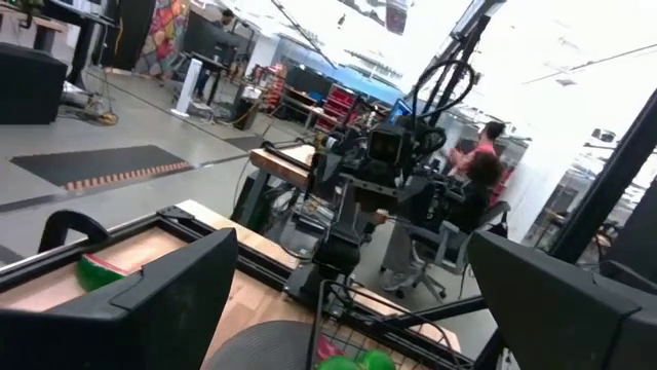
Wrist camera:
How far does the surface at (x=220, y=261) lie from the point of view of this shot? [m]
About 0.091 m.
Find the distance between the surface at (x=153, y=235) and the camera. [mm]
About 670 mm.
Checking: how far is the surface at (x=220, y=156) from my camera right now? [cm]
About 434.1 cm.
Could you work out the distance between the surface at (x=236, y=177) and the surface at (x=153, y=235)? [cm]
About 327.5 cm.
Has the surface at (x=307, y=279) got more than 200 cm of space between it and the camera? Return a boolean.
False
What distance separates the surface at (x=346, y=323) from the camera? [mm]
About 662 mm.
